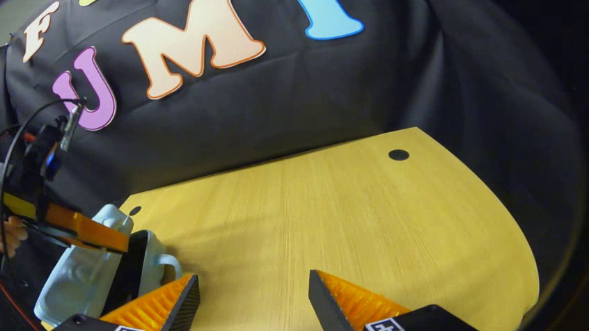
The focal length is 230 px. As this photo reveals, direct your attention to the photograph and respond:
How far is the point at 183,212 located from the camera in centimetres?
55.4

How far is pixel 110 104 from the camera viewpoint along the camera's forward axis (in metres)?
0.51

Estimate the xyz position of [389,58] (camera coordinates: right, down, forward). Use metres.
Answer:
(0.314, -0.379, 0.578)

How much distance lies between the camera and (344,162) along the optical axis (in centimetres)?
60.4

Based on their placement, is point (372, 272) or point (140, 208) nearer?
point (372, 272)

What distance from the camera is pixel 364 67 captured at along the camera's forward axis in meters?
0.58

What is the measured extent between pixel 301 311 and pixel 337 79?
62.8 centimetres

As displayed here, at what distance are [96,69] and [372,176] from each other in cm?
88.7

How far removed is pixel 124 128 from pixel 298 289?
72.3cm

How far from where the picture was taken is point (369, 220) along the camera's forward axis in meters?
0.40

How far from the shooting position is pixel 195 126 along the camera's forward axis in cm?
61.0

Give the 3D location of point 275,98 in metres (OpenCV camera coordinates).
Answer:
(-0.047, -0.216, 0.604)

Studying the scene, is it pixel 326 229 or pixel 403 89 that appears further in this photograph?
pixel 403 89

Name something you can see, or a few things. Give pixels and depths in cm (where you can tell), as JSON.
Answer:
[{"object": "draped black cloth wall", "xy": [396, 79], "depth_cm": 61.9}, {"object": "suitcase", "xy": [83, 277]}]

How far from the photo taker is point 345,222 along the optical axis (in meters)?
0.41

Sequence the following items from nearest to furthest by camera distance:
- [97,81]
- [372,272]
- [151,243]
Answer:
[372,272] → [151,243] → [97,81]

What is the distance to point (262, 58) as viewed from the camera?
54.7cm

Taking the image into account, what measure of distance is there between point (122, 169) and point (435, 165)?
1.00 meters
